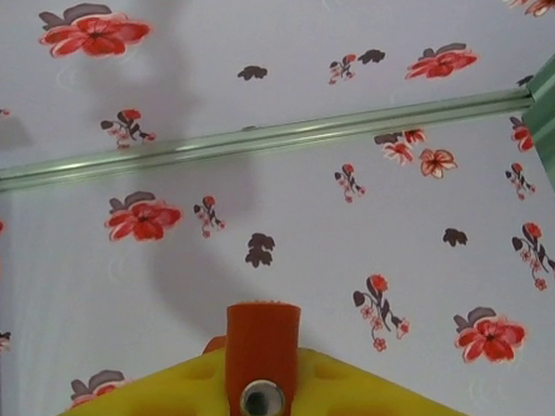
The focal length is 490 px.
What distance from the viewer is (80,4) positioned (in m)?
0.492

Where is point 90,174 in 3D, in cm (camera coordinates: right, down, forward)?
(-30.3, -5.5, 78.0)

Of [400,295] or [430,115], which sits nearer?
[400,295]

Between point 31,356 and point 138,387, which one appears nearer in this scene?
point 138,387

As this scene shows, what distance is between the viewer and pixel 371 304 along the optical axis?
0.781 metres

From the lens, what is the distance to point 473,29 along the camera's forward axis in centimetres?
71.2

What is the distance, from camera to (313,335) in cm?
75.2

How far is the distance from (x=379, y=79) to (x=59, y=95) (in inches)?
18.64

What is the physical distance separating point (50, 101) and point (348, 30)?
404 millimetres

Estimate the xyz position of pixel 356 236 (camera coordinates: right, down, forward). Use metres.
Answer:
(0.129, 0.047, 0.815)

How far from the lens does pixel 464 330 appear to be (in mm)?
786

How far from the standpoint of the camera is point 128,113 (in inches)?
27.47

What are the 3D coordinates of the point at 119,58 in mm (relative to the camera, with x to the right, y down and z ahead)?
(-193, -183, 584)

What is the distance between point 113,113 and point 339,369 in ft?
2.210

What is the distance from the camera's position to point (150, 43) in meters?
0.575

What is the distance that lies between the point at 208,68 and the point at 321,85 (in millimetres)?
194

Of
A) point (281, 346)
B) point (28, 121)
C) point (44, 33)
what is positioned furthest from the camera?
point (28, 121)

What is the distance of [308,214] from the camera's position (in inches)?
32.15

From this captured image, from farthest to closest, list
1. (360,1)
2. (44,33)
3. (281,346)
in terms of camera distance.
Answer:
(360,1) → (44,33) → (281,346)

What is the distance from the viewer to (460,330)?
30.90 inches

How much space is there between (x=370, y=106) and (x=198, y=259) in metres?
0.390

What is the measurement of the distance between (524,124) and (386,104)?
283 millimetres

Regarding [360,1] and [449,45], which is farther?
[449,45]
